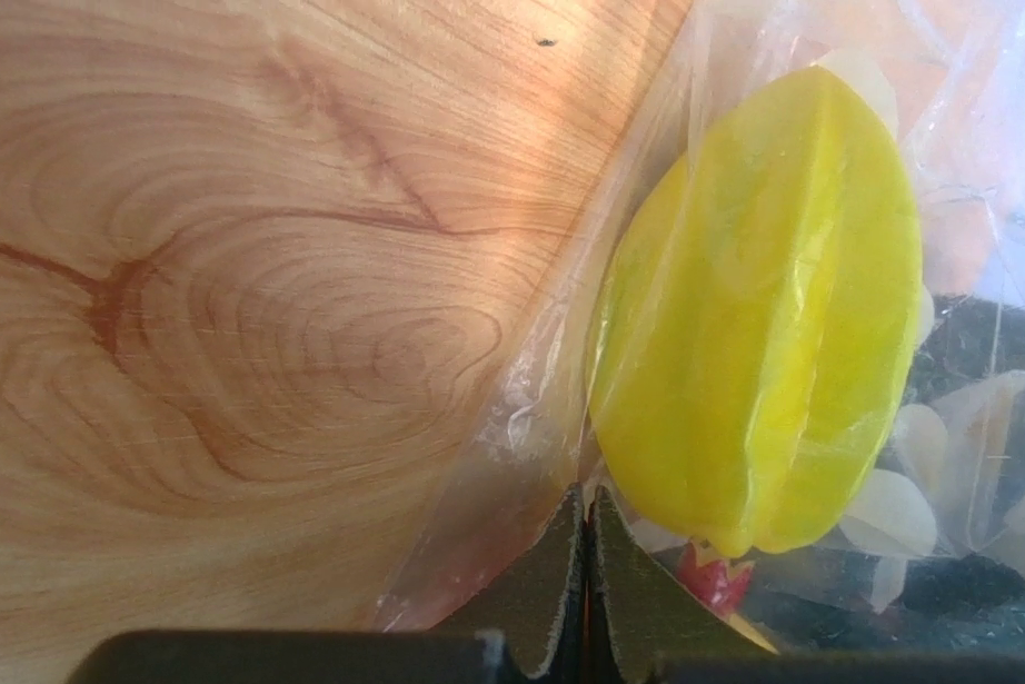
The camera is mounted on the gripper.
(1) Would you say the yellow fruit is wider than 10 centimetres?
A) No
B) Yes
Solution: A
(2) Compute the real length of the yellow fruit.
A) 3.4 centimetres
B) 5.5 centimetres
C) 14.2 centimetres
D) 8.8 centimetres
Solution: D
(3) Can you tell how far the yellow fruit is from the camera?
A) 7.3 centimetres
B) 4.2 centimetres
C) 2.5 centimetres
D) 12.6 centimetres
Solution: D
